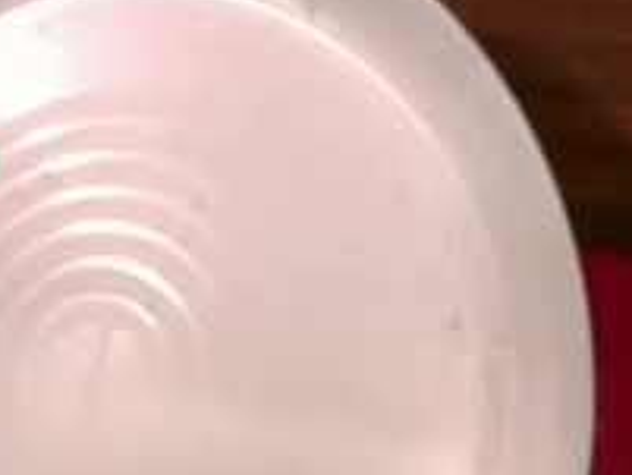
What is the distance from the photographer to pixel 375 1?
0.605ft

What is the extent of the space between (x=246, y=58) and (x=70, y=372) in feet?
0.25

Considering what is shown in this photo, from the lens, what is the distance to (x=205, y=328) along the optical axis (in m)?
0.21

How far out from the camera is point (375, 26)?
18.7 cm

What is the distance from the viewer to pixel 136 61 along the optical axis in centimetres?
20.7

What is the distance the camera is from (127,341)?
0.703ft

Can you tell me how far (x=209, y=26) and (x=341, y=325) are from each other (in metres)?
0.06

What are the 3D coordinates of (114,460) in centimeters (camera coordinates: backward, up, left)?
(-20.9, -4.6, 4.2)

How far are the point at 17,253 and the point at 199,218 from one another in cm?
4.3

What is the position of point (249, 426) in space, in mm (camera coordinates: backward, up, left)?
(-201, -38, 13)

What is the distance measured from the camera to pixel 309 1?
0.632 feet

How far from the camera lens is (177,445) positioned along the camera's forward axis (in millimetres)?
206

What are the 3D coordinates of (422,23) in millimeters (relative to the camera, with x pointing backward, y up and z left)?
(-180, 37, -19)

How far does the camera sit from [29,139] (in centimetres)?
21.6

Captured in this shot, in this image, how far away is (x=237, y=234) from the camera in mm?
206
